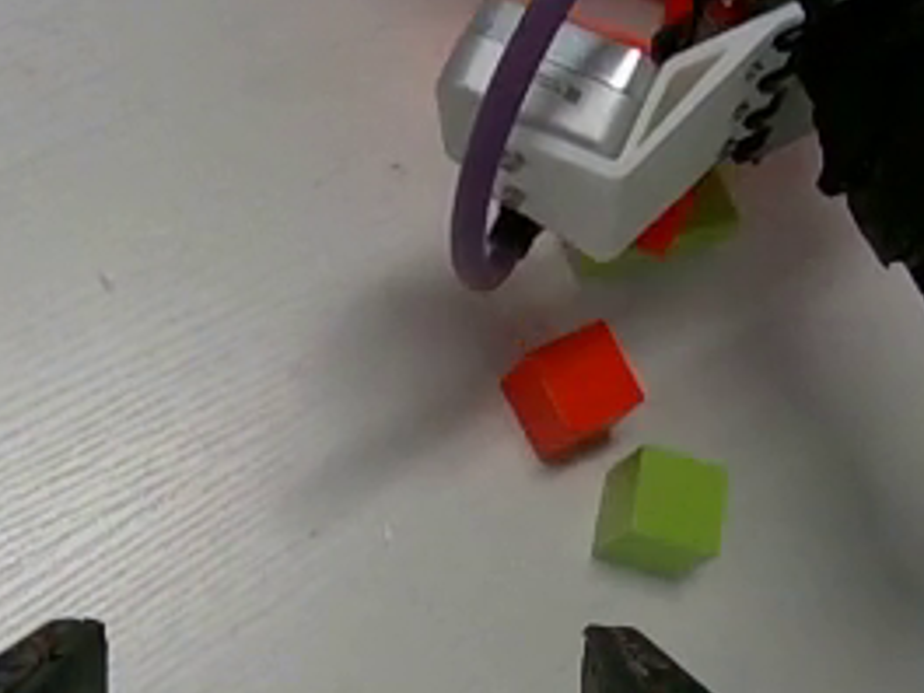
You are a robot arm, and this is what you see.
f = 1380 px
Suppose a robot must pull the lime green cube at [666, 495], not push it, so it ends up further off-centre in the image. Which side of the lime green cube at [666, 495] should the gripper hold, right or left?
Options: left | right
right
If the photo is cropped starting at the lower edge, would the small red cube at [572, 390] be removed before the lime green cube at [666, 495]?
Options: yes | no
no
